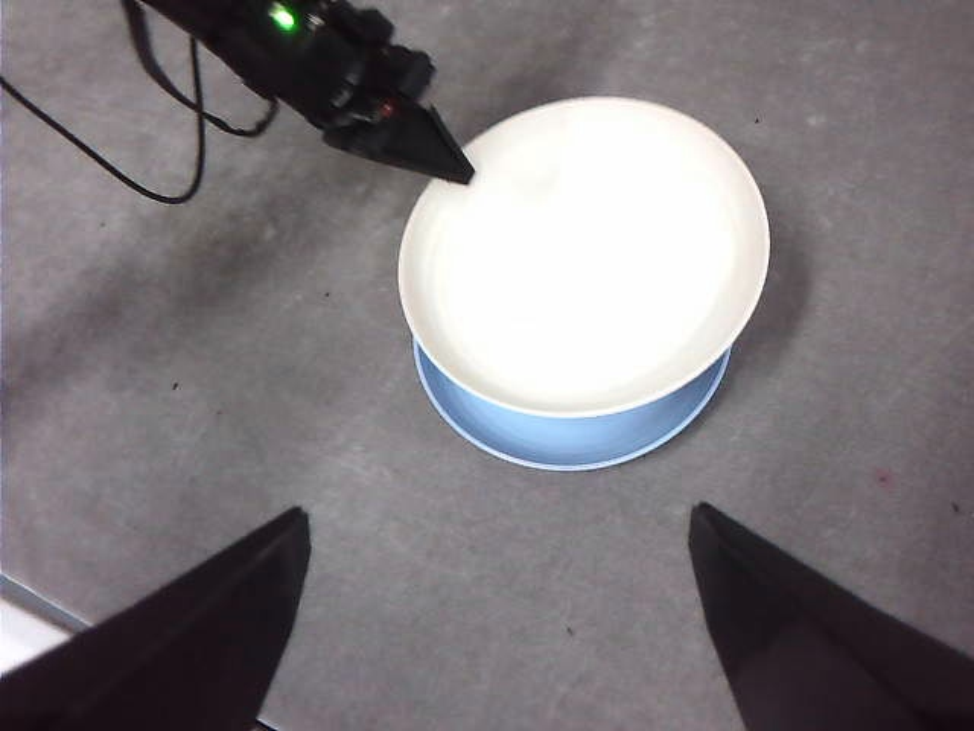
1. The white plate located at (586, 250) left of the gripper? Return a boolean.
False
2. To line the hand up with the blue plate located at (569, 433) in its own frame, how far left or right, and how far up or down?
Right: 43 mm, down: 118 mm
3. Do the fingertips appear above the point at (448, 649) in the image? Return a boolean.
True
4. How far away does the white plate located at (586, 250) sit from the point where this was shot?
Approx. 420 mm
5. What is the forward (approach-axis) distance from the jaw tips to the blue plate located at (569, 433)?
Approx. 268 mm
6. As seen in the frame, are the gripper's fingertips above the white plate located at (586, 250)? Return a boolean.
False
